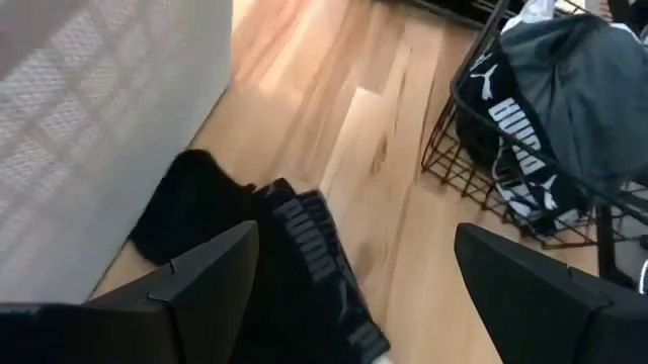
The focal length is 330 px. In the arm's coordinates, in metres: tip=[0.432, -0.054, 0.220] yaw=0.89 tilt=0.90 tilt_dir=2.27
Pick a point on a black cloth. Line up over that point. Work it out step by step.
Black cloth: pixel (309, 257)
Spot straight below the gripper: (288, 321)
Error right in the picture: about 0.015 m
Error up in the picture: about 0.053 m
Picture right, in the arm's axes = (cos(yaw), sin(yaw)) = (cos(0.89), sin(0.89)) = (0.629, 0.777)
Picture up, in the arm's axes = (-sin(yaw), cos(yaw)) = (-0.777, 0.629)
Move = error right * picture right + error up * picture up = 0.015 * (0.629, 0.777) + 0.053 * (-0.777, 0.629) = (-0.032, 0.045) m
Goal = tip + move = (0.432, -0.054) + (-0.032, 0.045) = (0.400, -0.009) m
Distance to move = sqrt((-0.032)^2 + 0.045^2) = 0.055 m
Lined up before moving (within 0.02 m)? 0.055 >= 0.02, so no
